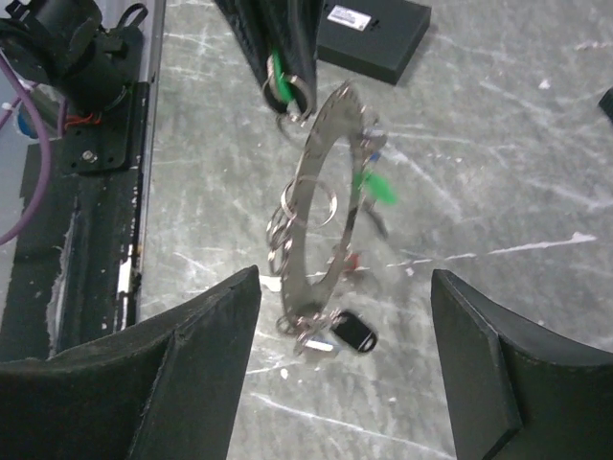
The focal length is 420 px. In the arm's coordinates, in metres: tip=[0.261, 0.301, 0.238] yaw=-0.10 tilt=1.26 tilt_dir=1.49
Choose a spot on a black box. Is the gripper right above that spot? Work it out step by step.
Black box: at (373, 31)
Going straight down, the gripper lands at: (371, 350)
Gap right in the image ≈ 0.006 m
Gap up in the image ≈ 0.339 m
Image right, in the arm's axes = (cos(yaw), sin(yaw)) = (cos(-0.10), sin(-0.10)) = (0.995, -0.100)
Image up, in the arm's axes = (-sin(yaw), cos(yaw)) = (0.100, 0.995)
Move = gap right × image right + gap up × image up = 0.006 × (0.995, -0.100) + 0.339 × (0.100, 0.995) = (0.040, 0.337) m
New position = tip + move = (0.261, 0.301) + (0.040, 0.337) = (0.301, 0.638) m
Distance to move = √(0.040² + 0.337²) = 0.339 m
Lined up (within 0.02 m)? 0.339 ≥ 0.02, so no
